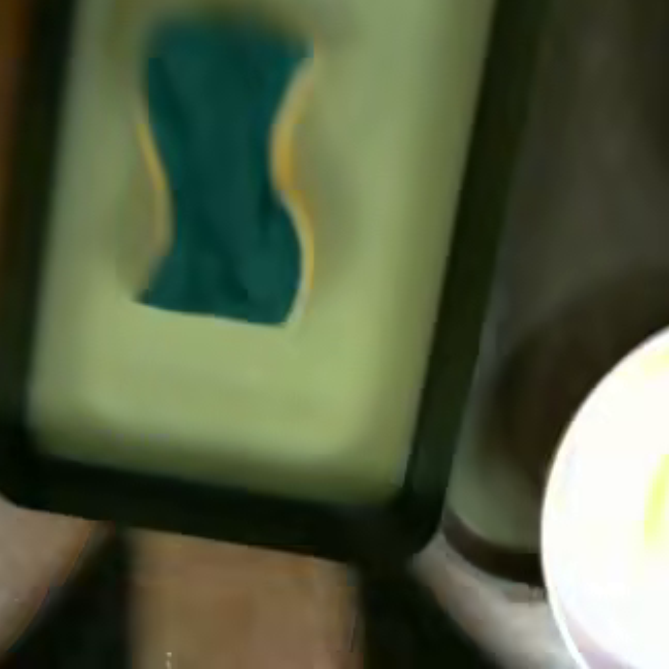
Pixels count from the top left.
### Figure out the distance from the fingertips to the sponge. Measure in inches. No need to be exact.
7 inches

